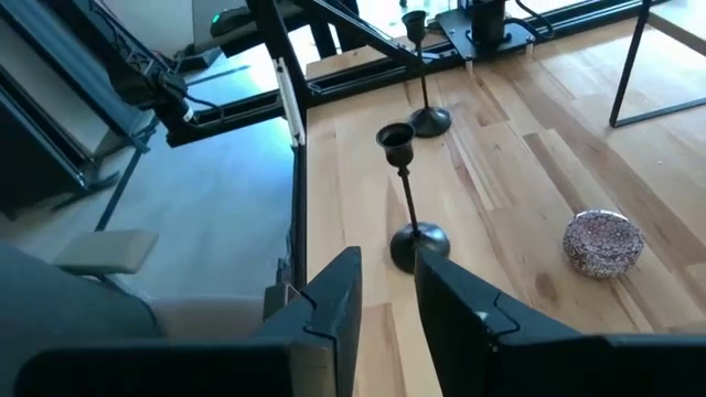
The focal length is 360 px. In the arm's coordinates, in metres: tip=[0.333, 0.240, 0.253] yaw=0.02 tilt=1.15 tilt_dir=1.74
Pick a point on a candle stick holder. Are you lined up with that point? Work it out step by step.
Candle stick holder: at (420, 235)
Spot straight below the gripper: below the picture
Gap right in the picture ≈ -0.014 m
Gap up in the picture ≈ 0.184 m
Picture right, in the arm's axes = (cos(yaw), sin(yaw)) = (cos(0.02), sin(0.02)) = (1.000, 0.020)
Picture up, in the arm's axes = (-sin(yaw), cos(yaw)) = (-0.020, 1.000)
Move = gap right × picture right + gap up × picture up = -0.014 × (1.000, 0.020) + 0.184 × (-0.020, 1.000) = (-0.018, 0.184) m
Goal = tip + move = (0.333, 0.240) + (-0.018, 0.184) = (0.315, 0.424) m
Length of the move = √((-0.018)² + 0.184²) = 0.185 m
Lined up (within 0.02 m)? 0.185 ≥ 0.02, so no
